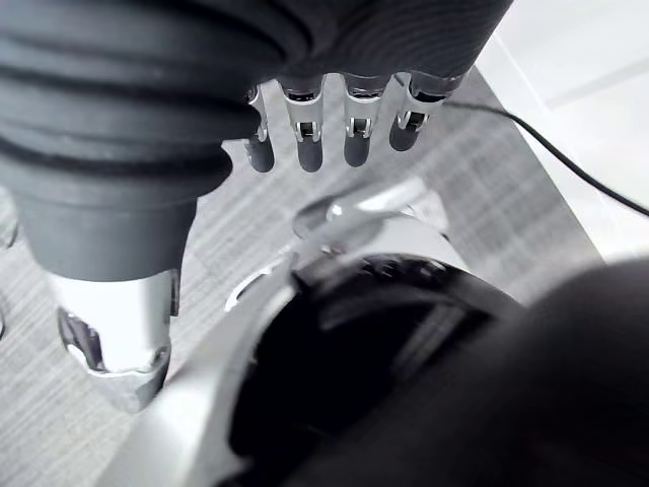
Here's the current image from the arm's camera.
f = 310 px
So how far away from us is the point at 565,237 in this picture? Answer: 25.3 in
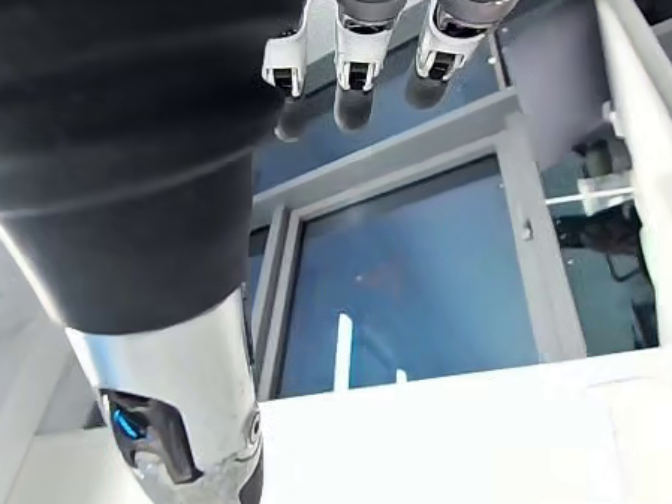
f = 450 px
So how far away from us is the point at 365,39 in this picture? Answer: 5.6 in
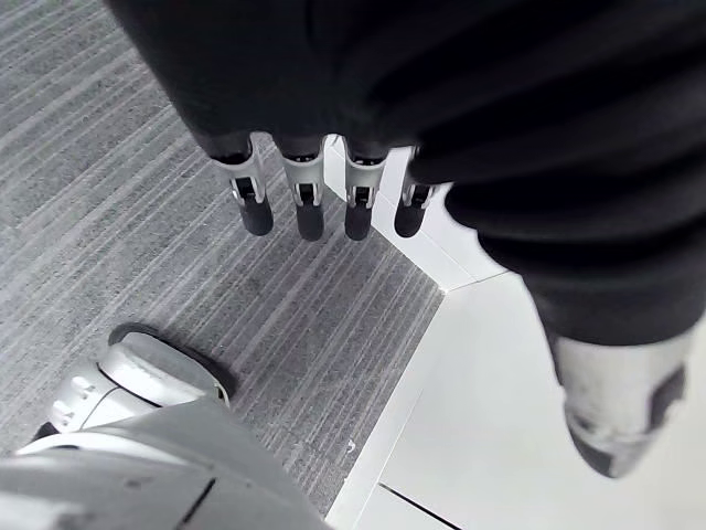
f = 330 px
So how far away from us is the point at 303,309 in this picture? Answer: 24.0 in
